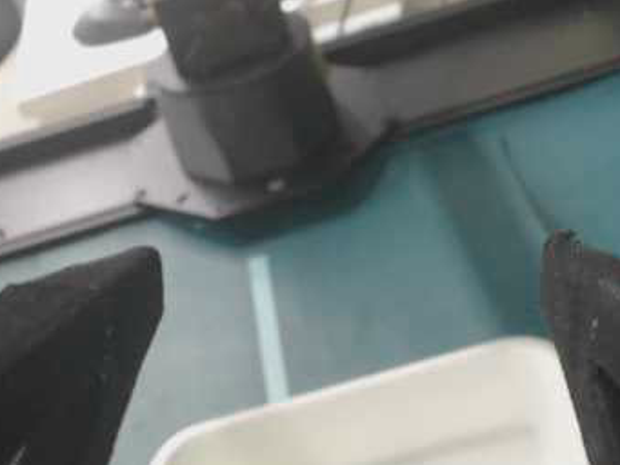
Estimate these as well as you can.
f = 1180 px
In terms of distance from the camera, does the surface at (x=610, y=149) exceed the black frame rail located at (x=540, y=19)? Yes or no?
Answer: no
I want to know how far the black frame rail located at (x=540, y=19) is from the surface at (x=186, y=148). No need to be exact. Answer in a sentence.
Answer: The black frame rail located at (x=540, y=19) and the surface at (x=186, y=148) are 306 millimetres apart.
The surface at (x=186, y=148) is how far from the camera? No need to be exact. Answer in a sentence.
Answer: The camera sees the surface at (x=186, y=148) at a depth of 817 millimetres.
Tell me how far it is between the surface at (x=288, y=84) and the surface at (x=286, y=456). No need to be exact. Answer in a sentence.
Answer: The actual distance between the surface at (x=288, y=84) and the surface at (x=286, y=456) is close to 288 millimetres.
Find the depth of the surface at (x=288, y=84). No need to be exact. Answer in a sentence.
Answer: The distance from the camera to the surface at (x=288, y=84) comes out to 785 millimetres.
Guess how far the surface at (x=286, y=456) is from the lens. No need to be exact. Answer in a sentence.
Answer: Looking through the camera, the surface at (x=286, y=456) is about 588 millimetres away.
